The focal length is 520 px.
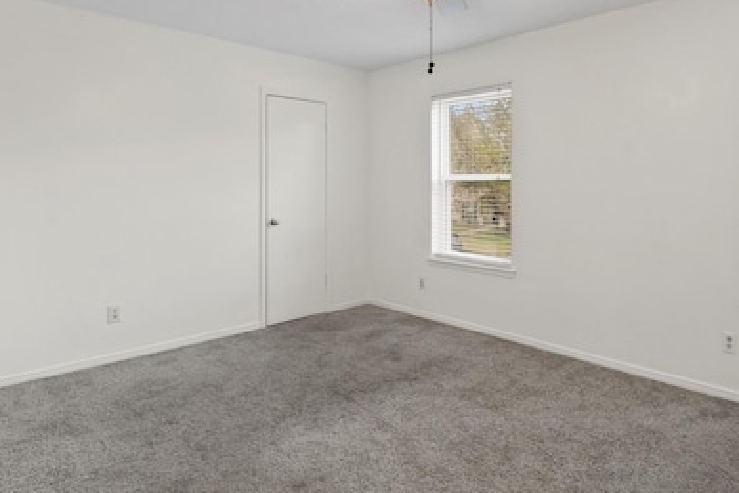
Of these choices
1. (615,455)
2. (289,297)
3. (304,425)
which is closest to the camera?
(615,455)

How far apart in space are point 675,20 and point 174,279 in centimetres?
411

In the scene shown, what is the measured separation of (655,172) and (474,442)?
2068 millimetres

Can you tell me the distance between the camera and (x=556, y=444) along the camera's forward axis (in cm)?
263

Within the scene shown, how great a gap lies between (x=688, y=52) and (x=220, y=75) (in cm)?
359

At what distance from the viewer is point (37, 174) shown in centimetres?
369

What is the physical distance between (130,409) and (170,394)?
25 centimetres

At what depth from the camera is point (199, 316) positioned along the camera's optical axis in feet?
14.9

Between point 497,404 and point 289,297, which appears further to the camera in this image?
point 289,297

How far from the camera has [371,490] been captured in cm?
236

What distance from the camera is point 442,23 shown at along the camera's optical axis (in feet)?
12.2

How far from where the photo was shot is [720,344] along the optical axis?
3018 millimetres

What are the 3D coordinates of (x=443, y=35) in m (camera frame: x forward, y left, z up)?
(4.01, -0.62, 1.74)

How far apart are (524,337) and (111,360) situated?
309 centimetres

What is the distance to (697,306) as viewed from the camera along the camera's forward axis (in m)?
3.11

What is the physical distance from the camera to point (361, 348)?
4.21 metres

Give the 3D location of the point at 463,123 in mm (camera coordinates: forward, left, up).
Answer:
(4640, -888, 1160)

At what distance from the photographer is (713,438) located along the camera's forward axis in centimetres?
257

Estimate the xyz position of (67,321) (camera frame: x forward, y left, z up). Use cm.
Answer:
(392, 203, -48)

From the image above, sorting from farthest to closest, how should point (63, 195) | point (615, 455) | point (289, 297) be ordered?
point (289, 297), point (63, 195), point (615, 455)

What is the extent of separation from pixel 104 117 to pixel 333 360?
2.41 metres

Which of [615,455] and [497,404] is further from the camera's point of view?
[497,404]

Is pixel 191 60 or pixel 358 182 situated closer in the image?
pixel 191 60
